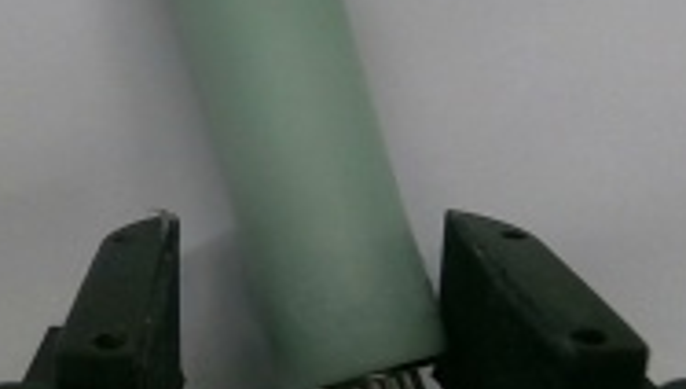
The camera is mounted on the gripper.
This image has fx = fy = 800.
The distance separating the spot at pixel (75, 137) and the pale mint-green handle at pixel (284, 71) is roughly 2 inches.
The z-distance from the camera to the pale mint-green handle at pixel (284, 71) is 4 inches.
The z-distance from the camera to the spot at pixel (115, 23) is 5 inches.
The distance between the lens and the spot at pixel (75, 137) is 5 inches.
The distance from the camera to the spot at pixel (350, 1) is 5 inches.
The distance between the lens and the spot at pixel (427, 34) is 5 inches.
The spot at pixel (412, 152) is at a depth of 5 inches.
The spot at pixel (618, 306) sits 5 inches from the camera.
